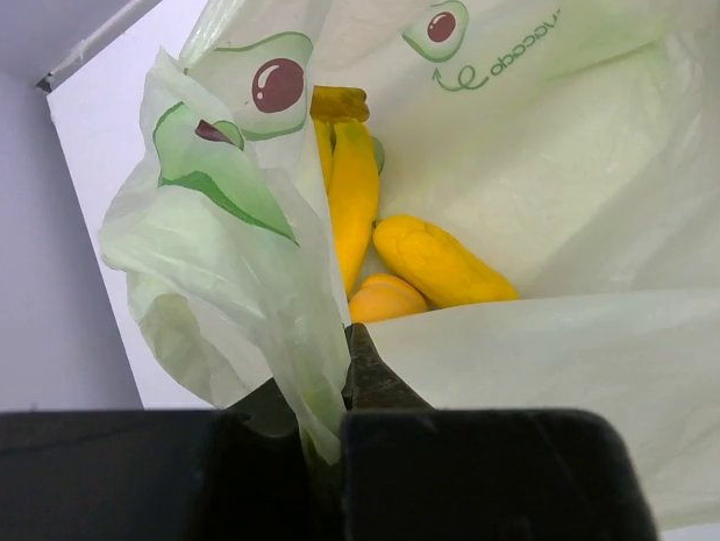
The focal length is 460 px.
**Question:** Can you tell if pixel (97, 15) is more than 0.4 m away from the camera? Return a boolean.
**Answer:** true

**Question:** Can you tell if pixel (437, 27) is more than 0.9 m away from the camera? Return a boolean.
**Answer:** false

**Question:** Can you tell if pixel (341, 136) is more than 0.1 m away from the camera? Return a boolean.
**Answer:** true

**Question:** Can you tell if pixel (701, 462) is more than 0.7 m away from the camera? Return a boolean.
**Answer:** false

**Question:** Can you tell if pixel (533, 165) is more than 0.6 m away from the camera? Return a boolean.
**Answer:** false

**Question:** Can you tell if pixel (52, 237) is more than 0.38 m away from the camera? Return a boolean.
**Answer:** true

